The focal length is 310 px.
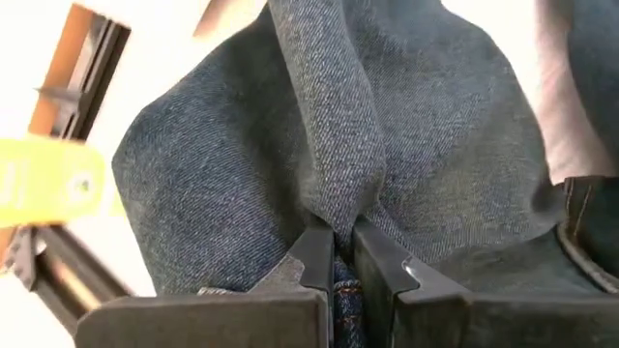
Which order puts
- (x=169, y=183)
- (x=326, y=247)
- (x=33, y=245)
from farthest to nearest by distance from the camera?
(x=33, y=245), (x=169, y=183), (x=326, y=247)

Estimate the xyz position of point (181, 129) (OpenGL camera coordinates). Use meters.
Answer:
(-0.050, 0.018, -0.118)

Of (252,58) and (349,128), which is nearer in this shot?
(349,128)

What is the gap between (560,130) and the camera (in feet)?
0.610

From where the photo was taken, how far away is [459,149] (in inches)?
5.47

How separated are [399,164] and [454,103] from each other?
0.045 meters

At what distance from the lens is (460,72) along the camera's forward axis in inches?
6.13

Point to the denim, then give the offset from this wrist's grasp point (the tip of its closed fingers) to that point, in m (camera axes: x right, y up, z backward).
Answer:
(334,207), offset (-0.004, 0.010, 0.015)

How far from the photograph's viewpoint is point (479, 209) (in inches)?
5.41

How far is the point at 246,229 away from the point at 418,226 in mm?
68

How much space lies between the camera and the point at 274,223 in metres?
0.110

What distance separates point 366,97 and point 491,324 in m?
0.082

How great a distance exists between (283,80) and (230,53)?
29mm

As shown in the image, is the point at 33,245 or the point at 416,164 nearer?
the point at 416,164

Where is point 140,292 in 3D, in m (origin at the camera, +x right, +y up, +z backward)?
(-0.163, -0.109, -0.294)

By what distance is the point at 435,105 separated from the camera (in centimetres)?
14.1

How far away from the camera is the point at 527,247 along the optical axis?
0.493 ft

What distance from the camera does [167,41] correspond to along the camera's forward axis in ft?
1.063
